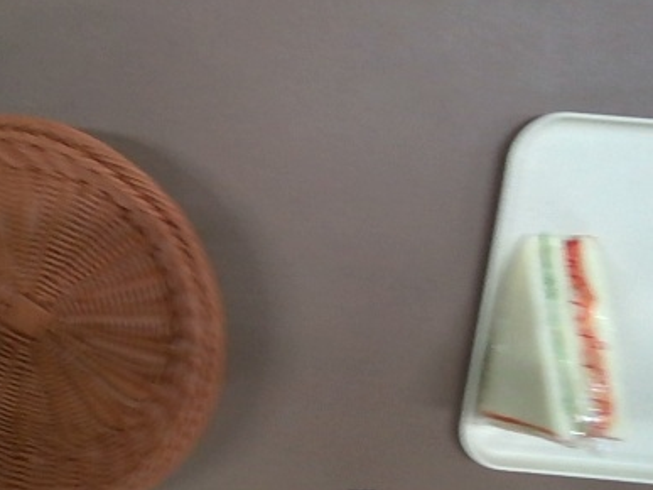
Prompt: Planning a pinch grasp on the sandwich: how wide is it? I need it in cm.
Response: ~8.1 cm

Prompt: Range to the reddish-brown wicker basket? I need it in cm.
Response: ~48.7 cm

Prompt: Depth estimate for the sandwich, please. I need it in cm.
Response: ~41.6 cm

